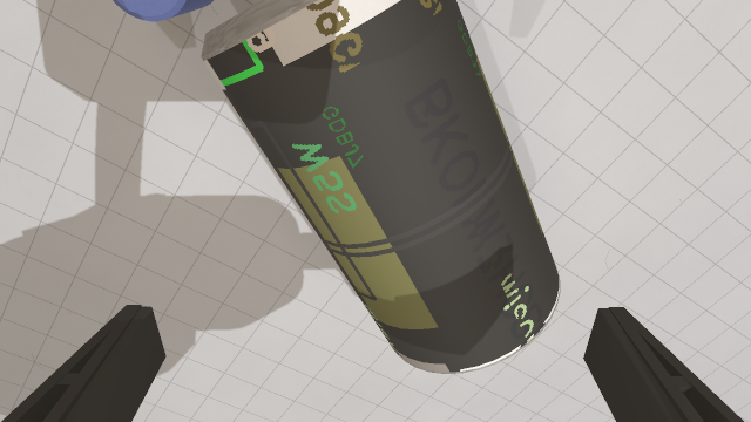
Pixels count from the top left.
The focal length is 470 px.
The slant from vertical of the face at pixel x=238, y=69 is 52 degrees.
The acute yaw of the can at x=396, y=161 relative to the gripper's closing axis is 63 degrees.
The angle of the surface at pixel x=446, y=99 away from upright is 52 degrees.
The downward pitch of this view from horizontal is 62 degrees.
